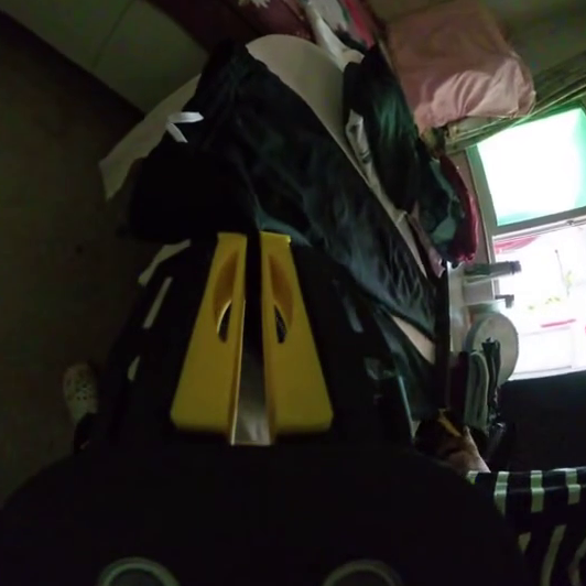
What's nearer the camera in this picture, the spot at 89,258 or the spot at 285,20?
the spot at 285,20
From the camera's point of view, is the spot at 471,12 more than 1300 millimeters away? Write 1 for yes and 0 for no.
1
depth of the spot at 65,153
about 1028 millimeters
